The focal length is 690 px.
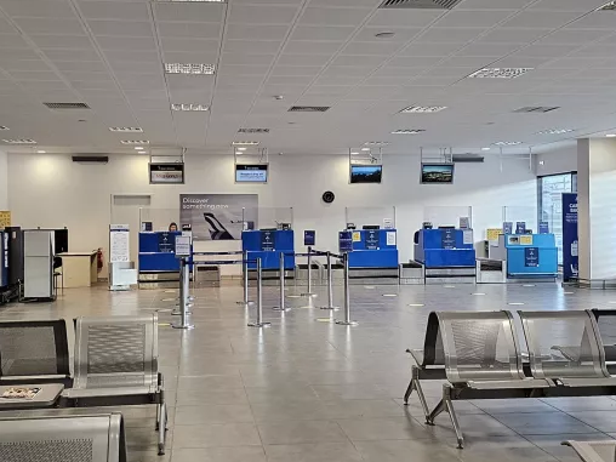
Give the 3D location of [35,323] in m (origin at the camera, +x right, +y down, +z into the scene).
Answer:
(-1.91, 0.65, 4.80)

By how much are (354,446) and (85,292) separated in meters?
11.9

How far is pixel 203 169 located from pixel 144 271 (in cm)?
489

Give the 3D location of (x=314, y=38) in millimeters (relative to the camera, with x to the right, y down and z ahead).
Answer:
(62, -1869, 6631)

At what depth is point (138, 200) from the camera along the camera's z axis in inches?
754

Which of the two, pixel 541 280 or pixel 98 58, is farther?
pixel 541 280

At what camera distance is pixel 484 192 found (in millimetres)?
20876

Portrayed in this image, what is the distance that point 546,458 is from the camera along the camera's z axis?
4.48 metres

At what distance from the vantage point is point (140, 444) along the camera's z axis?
15.3 feet

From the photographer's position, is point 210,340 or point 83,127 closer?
point 210,340

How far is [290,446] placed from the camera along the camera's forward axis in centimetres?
467

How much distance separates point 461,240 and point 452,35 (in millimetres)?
12074

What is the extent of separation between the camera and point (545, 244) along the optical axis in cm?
1769

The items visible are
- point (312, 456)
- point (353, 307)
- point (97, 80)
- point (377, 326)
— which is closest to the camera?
point (312, 456)

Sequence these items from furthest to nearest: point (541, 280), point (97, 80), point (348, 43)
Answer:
point (541, 280)
point (97, 80)
point (348, 43)

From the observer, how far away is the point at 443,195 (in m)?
20.8

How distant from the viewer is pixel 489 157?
812 inches

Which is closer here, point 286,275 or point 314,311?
point 314,311

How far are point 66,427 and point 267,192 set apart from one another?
699 inches

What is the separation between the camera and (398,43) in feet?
22.5

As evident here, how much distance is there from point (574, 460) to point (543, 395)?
0.48 m

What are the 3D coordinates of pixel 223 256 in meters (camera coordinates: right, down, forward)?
(-2.26, 0.67, 18.41)

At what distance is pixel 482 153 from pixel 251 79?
12.9 metres
